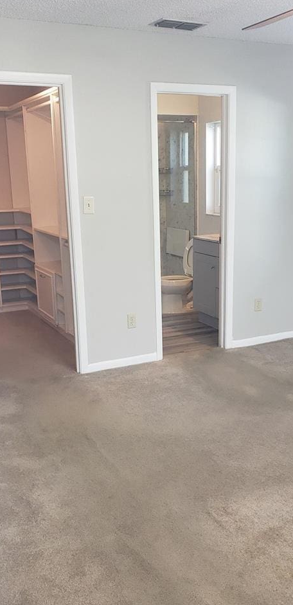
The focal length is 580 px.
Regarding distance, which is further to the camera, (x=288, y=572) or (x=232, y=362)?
(x=232, y=362)

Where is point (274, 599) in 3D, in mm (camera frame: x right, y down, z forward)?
(458, 1060, 2045)

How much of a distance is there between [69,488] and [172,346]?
2.38m

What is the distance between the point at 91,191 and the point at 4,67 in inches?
38.5

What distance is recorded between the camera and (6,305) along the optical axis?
6.68m

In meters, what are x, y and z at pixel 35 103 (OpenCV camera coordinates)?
(-1.05, -1.87, 5.53)

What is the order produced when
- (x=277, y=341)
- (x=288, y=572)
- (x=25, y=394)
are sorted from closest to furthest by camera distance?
(x=288, y=572) → (x=25, y=394) → (x=277, y=341)

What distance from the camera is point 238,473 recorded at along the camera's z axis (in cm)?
291

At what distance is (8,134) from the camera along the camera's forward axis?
668 centimetres

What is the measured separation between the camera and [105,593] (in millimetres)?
2108

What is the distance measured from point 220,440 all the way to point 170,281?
10.2ft

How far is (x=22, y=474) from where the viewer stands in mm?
2975

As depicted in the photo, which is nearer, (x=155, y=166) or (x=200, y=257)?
(x=155, y=166)

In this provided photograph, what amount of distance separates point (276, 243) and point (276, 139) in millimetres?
863

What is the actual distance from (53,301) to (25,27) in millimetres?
2631

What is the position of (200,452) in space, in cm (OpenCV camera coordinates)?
(30, 81, 314)

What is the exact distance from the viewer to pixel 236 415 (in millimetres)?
3614

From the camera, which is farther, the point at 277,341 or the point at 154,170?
the point at 277,341

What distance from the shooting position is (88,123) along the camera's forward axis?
13.5ft

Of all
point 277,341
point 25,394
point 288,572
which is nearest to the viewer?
point 288,572

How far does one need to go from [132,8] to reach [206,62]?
105 centimetres

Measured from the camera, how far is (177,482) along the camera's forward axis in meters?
2.84

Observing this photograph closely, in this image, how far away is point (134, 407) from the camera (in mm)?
3762
